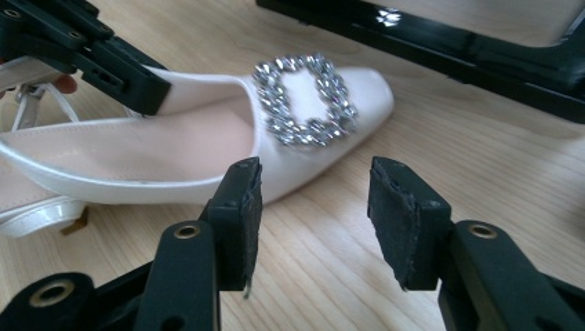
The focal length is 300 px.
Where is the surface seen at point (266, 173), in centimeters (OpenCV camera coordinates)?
(-1.2, 0.4, 14.7)

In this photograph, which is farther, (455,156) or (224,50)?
(224,50)

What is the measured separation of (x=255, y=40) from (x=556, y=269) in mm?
239

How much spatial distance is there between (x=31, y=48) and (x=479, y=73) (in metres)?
0.23

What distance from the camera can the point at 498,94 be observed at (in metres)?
0.17

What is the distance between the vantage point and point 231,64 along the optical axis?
241 millimetres

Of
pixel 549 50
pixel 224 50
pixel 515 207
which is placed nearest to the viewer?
pixel 515 207

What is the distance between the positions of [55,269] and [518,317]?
22.2cm

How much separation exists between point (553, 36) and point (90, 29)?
26.9 cm

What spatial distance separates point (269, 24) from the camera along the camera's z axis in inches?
10.14

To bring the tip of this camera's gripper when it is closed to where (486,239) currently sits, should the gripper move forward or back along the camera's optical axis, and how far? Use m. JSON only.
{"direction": "back", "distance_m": 0.048}

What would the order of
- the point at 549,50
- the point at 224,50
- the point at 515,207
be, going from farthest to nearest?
the point at 224,50
the point at 549,50
the point at 515,207

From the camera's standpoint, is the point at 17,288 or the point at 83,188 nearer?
the point at 83,188

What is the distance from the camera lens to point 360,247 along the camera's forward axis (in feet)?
0.48

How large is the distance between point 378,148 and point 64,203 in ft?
0.57

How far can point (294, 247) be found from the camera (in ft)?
0.50

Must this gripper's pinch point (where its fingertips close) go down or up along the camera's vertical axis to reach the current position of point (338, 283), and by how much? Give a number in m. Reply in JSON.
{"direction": "down", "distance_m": 0.048}

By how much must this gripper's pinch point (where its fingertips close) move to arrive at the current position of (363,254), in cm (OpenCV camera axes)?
(2.6, 3.6, 3.1)

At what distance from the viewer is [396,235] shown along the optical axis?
0.08 m

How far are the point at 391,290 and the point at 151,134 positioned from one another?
0.486 ft

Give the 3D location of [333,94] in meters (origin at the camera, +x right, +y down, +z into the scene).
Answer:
(0.021, -0.035, 0.149)

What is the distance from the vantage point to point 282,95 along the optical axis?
0.487 ft

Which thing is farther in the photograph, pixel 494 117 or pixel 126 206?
pixel 126 206

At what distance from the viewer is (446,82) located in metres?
0.18

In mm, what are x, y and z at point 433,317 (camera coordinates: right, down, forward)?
(59, 64, 124)

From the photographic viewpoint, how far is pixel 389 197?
86 millimetres

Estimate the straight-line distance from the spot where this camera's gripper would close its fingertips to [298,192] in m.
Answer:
0.06
